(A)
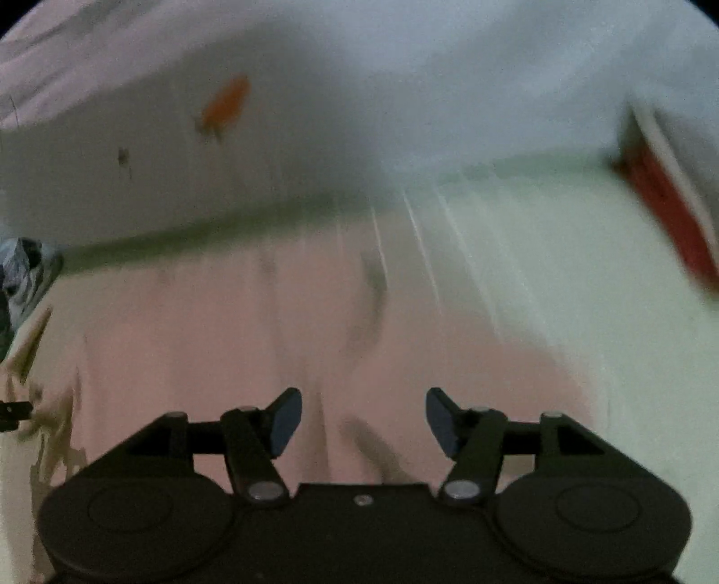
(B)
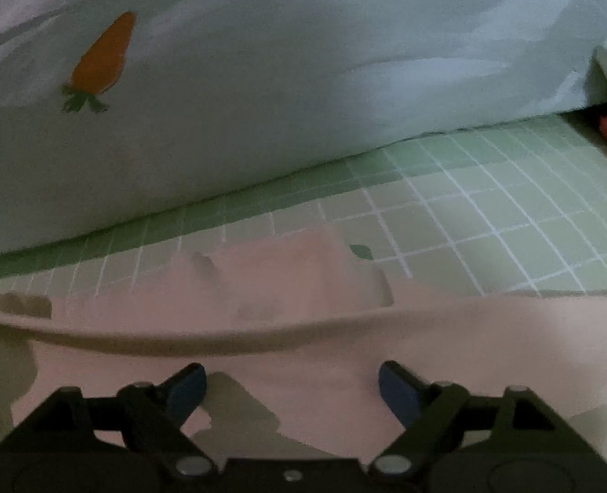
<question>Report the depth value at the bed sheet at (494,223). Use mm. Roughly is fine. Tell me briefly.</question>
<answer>I'd estimate 219 mm.</answer>
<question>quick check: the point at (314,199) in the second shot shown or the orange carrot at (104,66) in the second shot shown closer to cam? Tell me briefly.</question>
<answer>The orange carrot at (104,66) in the second shot shown, it seems.</answer>
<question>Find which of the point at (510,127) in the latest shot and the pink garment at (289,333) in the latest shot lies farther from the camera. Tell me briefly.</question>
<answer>The point at (510,127) in the latest shot, I'd say.</answer>
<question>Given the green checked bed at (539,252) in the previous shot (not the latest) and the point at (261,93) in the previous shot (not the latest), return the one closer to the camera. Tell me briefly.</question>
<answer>The point at (261,93) in the previous shot (not the latest) is in front.</answer>
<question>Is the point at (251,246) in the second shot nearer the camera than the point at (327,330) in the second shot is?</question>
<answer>Nope</answer>
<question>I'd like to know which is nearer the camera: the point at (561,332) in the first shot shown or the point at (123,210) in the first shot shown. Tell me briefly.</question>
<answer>That would be the point at (561,332) in the first shot shown.</answer>
